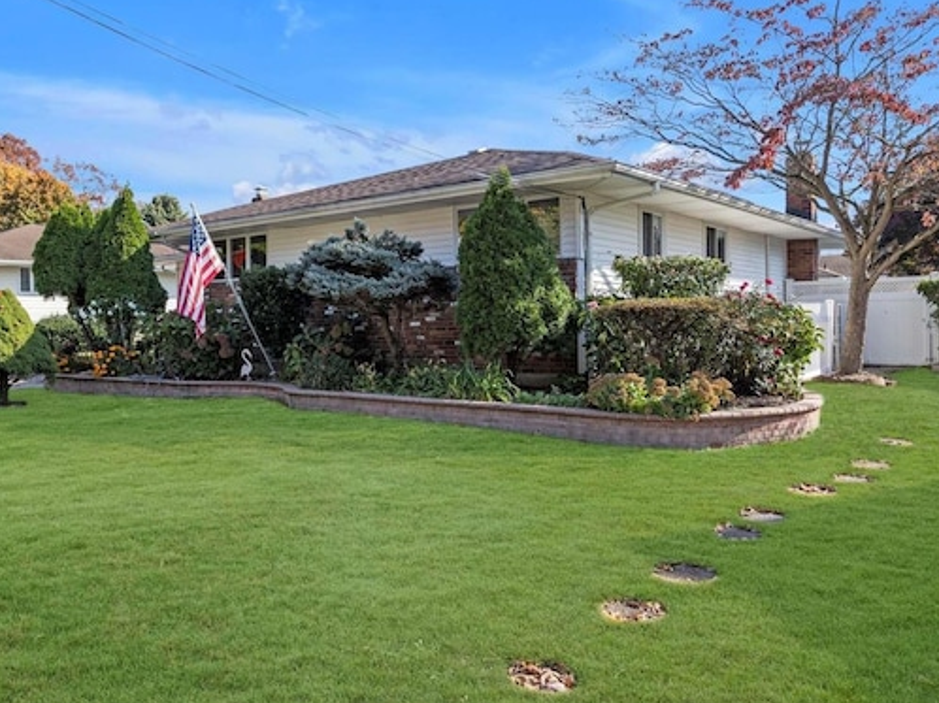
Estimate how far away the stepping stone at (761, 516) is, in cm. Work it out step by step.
Opposite edges: (739, 512), (782, 519)
Physical size ≈ 29.0 cm
Size in the image = √((782 - 739)² + (519 - 512)²) = 44 px
Focal length ≈ 790 px
Distance from the camera = focal length · physical size / size in the image = 790 · 29.0 / 44 = 520.7 cm
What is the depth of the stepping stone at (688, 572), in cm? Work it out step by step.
Opposite edges: (652, 570), (717, 575)
Physical size ≈ 33.4 cm
Size in the image = √((717 - 652)² + (575 - 570)²) = 65 px
Distance from the camera = focal length · physical size / size in the image = 790 · 33.4 / 65 = 405.9 cm
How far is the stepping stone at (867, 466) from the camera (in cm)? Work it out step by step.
Opposite edges: (850, 464), (889, 467)
Physical size ≈ 32.9 cm
Size in the image = √((889 - 850)² + (467 - 464)²) = 39 px
Distance from the camera = focal length · physical size / size in the image = 790 · 32.9 / 39 = 666.4 cm
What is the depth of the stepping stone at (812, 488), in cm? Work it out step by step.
Opposite edges: (789, 487), (835, 492)
Physical size ≈ 34.6 cm
Size in the image = √((835 - 789)² + (492 - 487)²) = 46 px
Distance from the camera = focal length · physical size / size in the image = 790 · 34.6 / 46 = 594.2 cm
